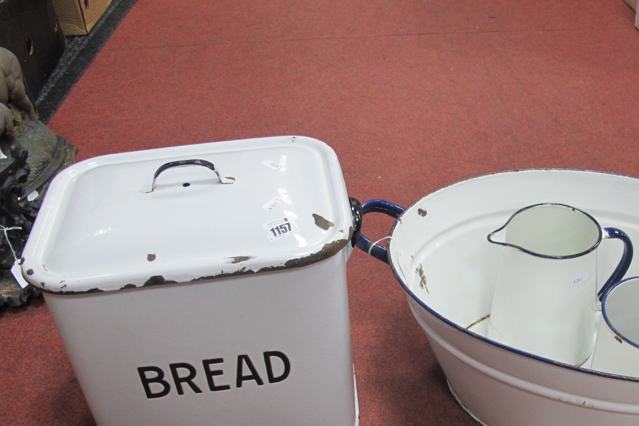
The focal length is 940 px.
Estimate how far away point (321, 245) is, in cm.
92.1
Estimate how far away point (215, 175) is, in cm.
98.1
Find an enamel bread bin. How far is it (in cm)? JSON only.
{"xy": [204, 301], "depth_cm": 93.3}
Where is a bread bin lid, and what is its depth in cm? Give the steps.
Position in the image: (188, 215)
Edge pixels: (27, 242), (344, 192)
Size in the image = √((344 − 27)² + (242 − 192)²) = 321 px
Real size ≈ 31.7 cm
Depth = focal length × real size ÷ size in the image = 940 × 31.7 ÷ 321 = 92.8 cm
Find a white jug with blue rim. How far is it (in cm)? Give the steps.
Position in the image: (550, 282)
Edge pixels: (540, 356), (562, 205)
Size in the image = √((562 − 540)² + (356 − 205)²) = 153 px
Real size ≈ 18.5 cm
Depth = focal length × real size ÷ size in the image = 940 × 18.5 ÷ 153 = 113.7 cm
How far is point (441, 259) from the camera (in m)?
1.191
